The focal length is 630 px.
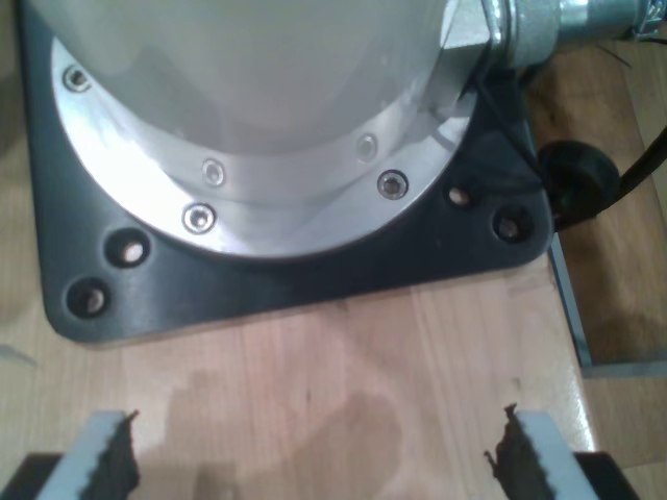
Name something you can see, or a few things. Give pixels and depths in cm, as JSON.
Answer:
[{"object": "black base plate", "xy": [313, 271], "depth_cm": 18.2}]

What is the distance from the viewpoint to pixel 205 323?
7.14 inches

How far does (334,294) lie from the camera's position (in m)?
0.181

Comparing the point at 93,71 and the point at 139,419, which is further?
the point at 139,419

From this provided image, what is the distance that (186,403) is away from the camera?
0.584 feet

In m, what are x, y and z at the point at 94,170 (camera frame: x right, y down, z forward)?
(-0.065, -0.023, 0.174)

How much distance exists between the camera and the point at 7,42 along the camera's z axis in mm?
200

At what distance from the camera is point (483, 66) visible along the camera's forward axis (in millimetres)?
159

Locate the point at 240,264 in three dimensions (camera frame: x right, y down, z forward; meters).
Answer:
(-0.027, 0.003, 0.181)

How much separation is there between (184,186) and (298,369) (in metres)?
0.060

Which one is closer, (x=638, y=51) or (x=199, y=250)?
(x=199, y=250)

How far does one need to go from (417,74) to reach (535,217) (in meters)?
0.066

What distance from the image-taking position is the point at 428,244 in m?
0.184

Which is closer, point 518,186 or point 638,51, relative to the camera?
point 518,186

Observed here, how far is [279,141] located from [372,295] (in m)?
0.064

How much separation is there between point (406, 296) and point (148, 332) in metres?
0.074

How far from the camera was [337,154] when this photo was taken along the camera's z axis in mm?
159

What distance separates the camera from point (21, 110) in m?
0.195
